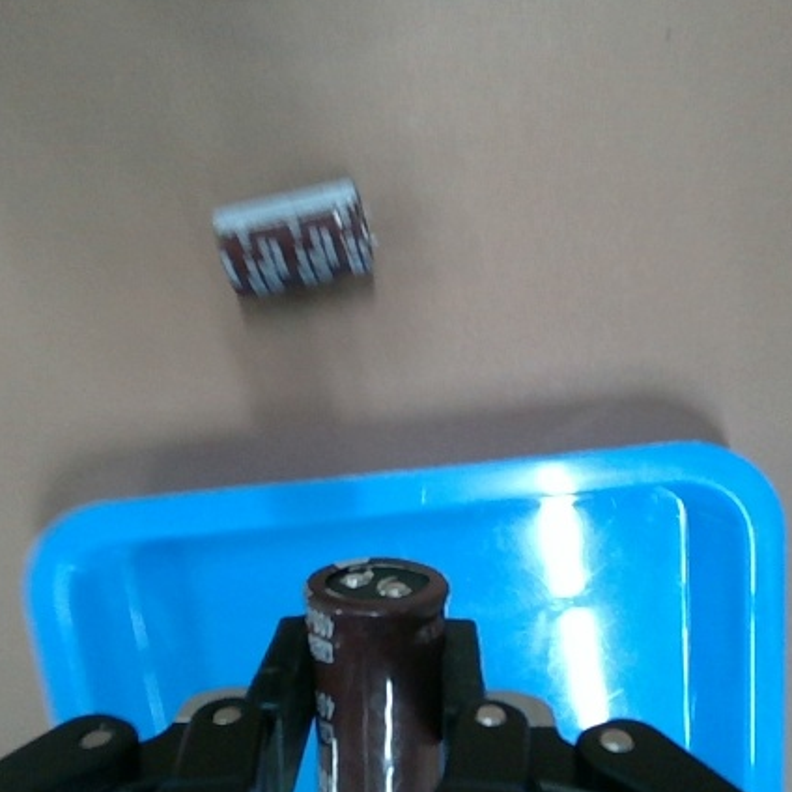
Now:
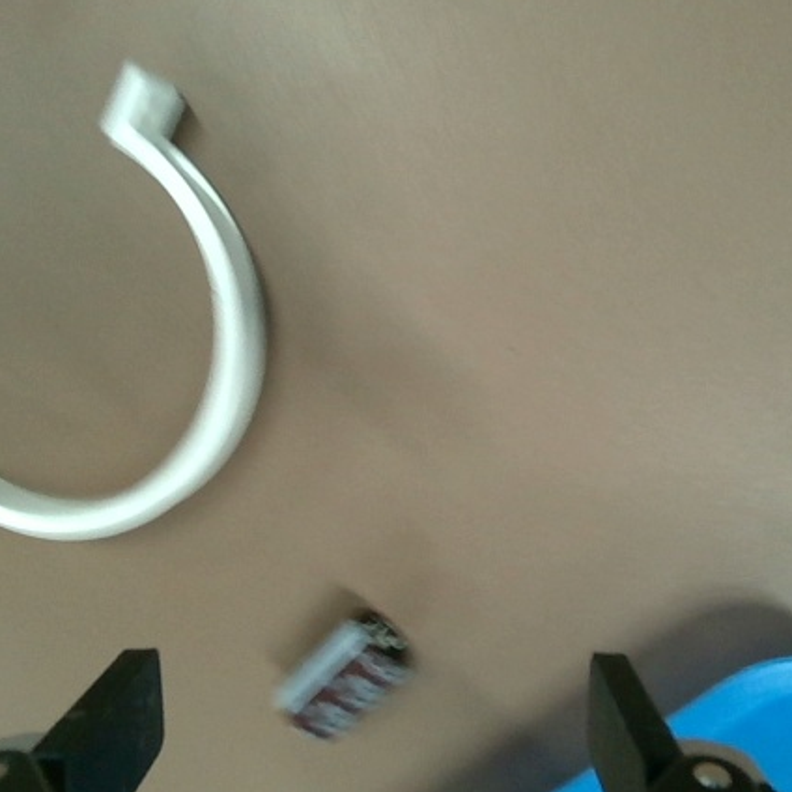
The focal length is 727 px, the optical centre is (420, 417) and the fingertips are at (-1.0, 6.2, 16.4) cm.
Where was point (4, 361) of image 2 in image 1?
out of view
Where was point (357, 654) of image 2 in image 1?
[340, 211]
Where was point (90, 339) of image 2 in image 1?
out of view
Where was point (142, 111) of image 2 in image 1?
out of view
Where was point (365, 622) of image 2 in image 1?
[356, 193]
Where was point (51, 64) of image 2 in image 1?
out of view
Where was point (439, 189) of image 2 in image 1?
out of view
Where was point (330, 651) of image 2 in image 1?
[313, 196]
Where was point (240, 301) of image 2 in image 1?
out of view
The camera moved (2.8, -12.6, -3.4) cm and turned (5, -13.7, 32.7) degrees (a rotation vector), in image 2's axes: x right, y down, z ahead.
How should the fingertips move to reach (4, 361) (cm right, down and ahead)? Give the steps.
Same point in image 1: out of view, so can't triangulate
Estimated depth ≈ 29.7 cm
Right of the camera ≈ -17.2 cm
Down from the camera ≈ -2.3 cm
Offset = (right, down, depth) − fingertips = (-17.2, -2.3, 29.7) − (-1.0, 6.2, 16.4) = (-16.2, -8.5, 13.3) cm
Between the fingers? no
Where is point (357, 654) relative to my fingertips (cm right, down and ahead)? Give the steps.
Same point in image 1: (340, 211)
Lens distortion: small
Corrected for the turn = (340, 211) rotated by (-5, 13.7, -32.7) degrees = (427, 303)
Disparity in y = 303 − 654 = -351 px
Pixels from centre = 303 − 417 = -114 px
Depth = (focal length × move down − pixels from centre × move ahead) / disparity = (727 × (-12.6) − (-114) × (-3.4)) / (-351) = (-9160.2 − 387.6) / (-351) = -9547.8 / (-351) = 27.2 cm
Right of the camera = (x − centre x) × depth / focal length = (357 − 420) × 27.2 / 727 = -2.4 cm
Down from the camera = (y − centre y) × depth / focal length = (654 − 417) × 27.2 / 727 = 8.9 cm
Offset = (right, down, depth) − fingertips = (-2.4, 8.9, 27.2) − (-1.0, 6.2, 16.4) = (-1.4, 2.7, 10.8) cm
Between the fingers? no
